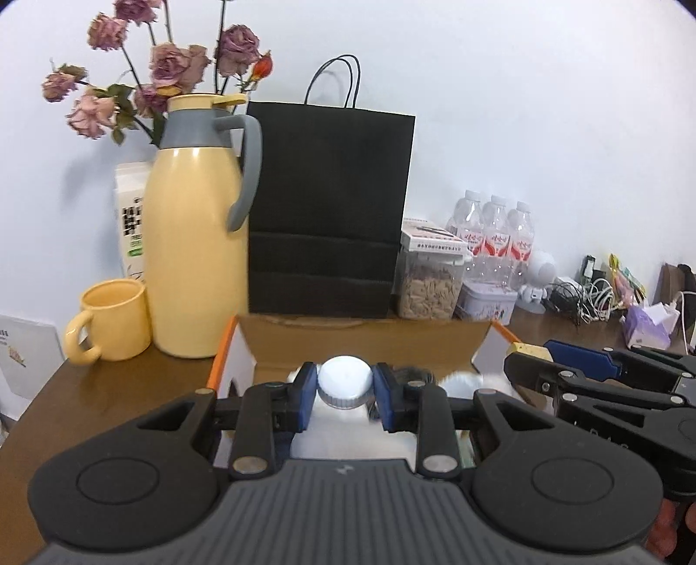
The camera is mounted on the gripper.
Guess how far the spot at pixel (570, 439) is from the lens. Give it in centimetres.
5.7
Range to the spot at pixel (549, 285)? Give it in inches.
25.6
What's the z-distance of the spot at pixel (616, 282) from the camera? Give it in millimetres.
646
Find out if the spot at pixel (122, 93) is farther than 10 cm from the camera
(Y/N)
Y
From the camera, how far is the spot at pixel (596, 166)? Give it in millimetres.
591
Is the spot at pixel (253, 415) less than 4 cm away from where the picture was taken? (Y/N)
N
